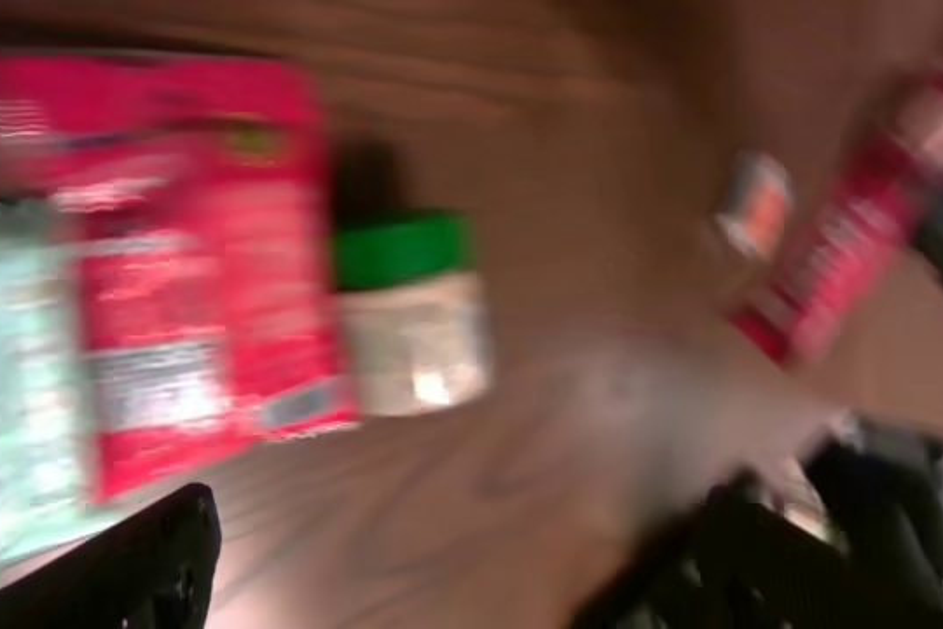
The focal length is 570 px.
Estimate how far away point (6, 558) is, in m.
0.20
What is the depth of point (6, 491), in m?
0.19
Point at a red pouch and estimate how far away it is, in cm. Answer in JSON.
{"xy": [163, 142], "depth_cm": 19.9}
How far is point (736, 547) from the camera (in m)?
0.08
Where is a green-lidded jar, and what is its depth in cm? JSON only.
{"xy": [407, 282], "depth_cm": 23.0}
